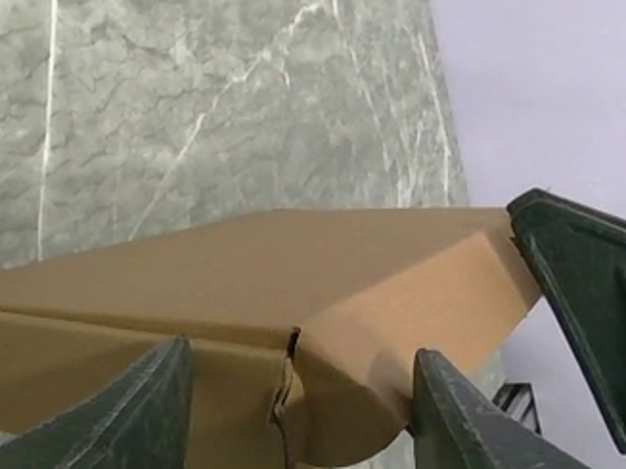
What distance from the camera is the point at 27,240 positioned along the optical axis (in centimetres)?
25.6

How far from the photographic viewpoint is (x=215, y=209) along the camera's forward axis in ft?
1.134

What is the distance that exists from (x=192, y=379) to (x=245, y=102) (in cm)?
25.2

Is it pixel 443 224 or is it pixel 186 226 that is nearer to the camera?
pixel 443 224

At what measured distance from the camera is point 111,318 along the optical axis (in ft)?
0.556

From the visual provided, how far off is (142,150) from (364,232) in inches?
4.12

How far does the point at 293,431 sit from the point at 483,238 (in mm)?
114

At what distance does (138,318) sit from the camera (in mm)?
165

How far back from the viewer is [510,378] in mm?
712

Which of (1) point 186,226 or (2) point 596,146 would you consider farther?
(2) point 596,146

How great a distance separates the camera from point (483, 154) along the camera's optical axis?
2.197 ft

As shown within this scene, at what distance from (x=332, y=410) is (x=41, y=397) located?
0.078 m

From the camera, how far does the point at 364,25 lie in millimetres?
513

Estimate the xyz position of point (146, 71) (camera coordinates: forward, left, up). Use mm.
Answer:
(320, 70, 68)

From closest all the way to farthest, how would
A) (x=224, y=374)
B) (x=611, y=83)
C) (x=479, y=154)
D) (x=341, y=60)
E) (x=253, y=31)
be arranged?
(x=224, y=374), (x=253, y=31), (x=341, y=60), (x=611, y=83), (x=479, y=154)

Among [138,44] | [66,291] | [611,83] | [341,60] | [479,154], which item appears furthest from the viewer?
[479,154]

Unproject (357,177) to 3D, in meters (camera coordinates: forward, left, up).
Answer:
(0.472, -0.028, 0.035)

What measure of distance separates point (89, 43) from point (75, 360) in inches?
6.38

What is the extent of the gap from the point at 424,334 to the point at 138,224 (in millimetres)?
160

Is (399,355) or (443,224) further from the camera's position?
(443,224)

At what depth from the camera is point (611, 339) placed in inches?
8.92

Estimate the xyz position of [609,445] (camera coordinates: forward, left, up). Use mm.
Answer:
(681, -277, -197)

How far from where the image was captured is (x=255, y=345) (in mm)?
148
